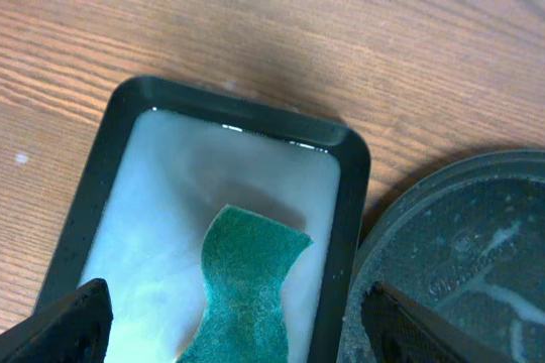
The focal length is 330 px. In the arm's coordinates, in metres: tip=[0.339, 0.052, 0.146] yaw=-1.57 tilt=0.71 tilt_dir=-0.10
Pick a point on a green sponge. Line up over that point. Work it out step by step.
Green sponge: pixel (252, 247)
Where the gripper would land: (221, 279)
Gap right in the image ≈ 0.020 m
Gap up in the image ≈ 0.021 m
Image right, in the arm's axes = (cos(yaw), sin(yaw)) = (cos(-1.57), sin(-1.57)) = (0.001, -1.000)
Image up, in the arm's axes = (-sin(yaw), cos(yaw)) = (1.000, 0.001)
Move = gap right * image right + gap up * image up = 0.020 * (0.001, -1.000) + 0.021 * (1.000, 0.001) = (0.021, -0.020) m
Goal = tip + move = (0.339, 0.052) + (0.021, -0.020) = (0.360, 0.032) m
Length of the move = sqrt(0.021^2 + (-0.020)^2) = 0.029 m
Lined up before moving (within 0.02 m)? 0.029 >= 0.02, so no
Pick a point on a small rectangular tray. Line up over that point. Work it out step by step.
Small rectangular tray: pixel (147, 92)
Where the gripper would land: (221, 279)
Gap right in the image ≈ -0.058 m
Gap up in the image ≈ 0.134 m
Image right, in the arm's axes = (cos(yaw), sin(yaw)) = (cos(-1.57), sin(-1.57)) = (0.001, -1.000)
Image up, in the arm's axes = (-sin(yaw), cos(yaw)) = (1.000, 0.001)
Move = gap right * image right + gap up * image up = -0.058 * (0.001, -1.000) + 0.134 * (1.000, 0.001) = (0.134, 0.058) m
Goal = tip + move = (0.339, 0.052) + (0.134, 0.058) = (0.473, 0.110) m
Length of the move = sqrt(0.134^2 + 0.058^2) = 0.146 m
Lined up before moving (within 0.02 m)? 0.146 >= 0.02, so no
